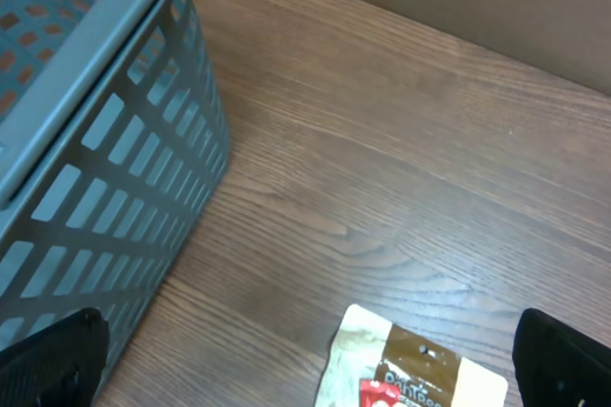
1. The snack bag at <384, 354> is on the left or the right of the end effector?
Confirmed: right.
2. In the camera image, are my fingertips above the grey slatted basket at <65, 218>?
No.
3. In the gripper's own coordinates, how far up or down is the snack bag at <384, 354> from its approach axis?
It's 21.2 cm down in the gripper's frame.
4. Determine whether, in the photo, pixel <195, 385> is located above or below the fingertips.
Pixel <195, 385> appears below the fingertips in the photo.
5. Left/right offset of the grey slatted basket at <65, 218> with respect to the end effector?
11.2 cm left, approximately.
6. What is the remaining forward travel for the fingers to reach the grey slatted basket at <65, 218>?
Estimated 8.4 cm.
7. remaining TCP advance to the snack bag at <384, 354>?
That'd be 17.9 cm.
